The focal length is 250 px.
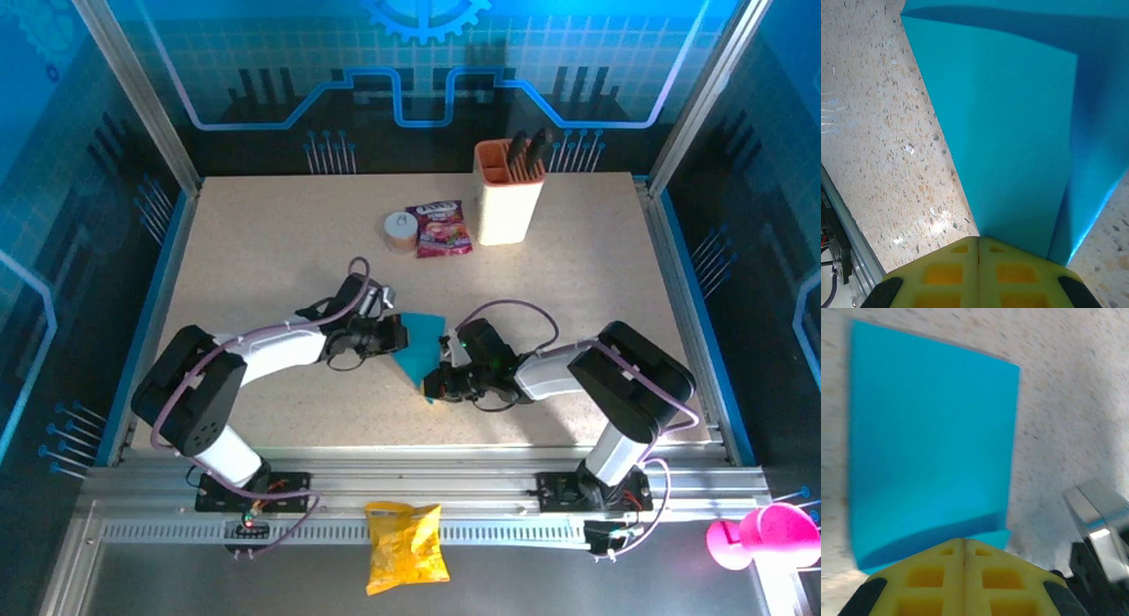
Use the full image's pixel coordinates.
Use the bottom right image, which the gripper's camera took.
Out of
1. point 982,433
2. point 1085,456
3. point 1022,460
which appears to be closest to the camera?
point 982,433

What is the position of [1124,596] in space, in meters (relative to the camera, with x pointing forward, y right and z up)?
(0.149, 0.087, -0.078)

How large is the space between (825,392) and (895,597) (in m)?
0.086

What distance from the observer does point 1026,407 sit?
17.7 cm

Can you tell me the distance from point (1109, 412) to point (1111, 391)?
0.066ft

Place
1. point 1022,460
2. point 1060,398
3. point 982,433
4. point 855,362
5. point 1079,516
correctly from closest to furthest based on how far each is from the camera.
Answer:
point 855,362, point 1079,516, point 982,433, point 1022,460, point 1060,398

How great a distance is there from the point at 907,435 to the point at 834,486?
0.134ft

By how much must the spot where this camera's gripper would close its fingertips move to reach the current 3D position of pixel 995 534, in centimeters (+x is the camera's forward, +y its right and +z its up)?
(7.4, 1.8, -1.4)

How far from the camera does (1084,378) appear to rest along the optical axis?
0.221 meters

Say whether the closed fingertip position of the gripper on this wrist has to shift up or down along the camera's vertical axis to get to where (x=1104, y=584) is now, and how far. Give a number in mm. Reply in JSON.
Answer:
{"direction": "down", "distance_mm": 40}

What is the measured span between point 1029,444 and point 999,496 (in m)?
0.045

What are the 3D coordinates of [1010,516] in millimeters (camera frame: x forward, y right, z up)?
(179, 25, -39)

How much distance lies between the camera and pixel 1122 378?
26.4cm

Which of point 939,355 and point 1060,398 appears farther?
point 1060,398

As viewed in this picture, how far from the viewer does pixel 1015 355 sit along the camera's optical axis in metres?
0.165

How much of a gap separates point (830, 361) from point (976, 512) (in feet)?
0.365

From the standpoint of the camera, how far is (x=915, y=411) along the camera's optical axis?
12.5 centimetres

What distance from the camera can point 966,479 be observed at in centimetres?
15.0

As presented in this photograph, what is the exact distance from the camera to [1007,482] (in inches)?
6.82

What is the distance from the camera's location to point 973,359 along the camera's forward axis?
14.3 centimetres

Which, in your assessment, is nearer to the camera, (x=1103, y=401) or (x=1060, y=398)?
(x=1060, y=398)

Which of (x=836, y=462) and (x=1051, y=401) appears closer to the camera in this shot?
(x=836, y=462)

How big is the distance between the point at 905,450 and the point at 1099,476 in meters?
0.208

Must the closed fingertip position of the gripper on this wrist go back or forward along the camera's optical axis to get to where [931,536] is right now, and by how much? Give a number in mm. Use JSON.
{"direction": "forward", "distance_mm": 45}

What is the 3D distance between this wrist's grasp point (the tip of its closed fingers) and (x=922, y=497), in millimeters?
48

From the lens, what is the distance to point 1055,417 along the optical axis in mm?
200

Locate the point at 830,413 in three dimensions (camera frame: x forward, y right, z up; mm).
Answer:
(101, -61, 20)
